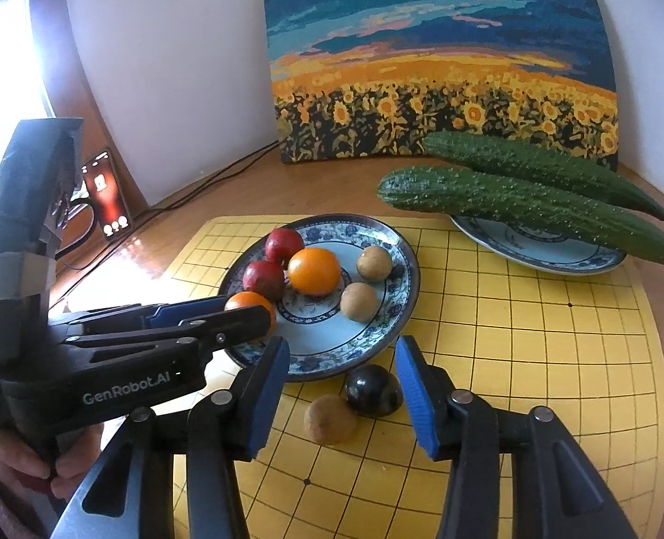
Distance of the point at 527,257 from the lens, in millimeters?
150 millimetres
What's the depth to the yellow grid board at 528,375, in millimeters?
123 millimetres
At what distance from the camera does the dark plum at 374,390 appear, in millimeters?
121 millimetres
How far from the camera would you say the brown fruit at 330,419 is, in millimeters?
120 millimetres
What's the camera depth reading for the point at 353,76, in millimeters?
307 millimetres
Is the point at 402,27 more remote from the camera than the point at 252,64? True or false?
false
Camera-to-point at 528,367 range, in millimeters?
127 millimetres
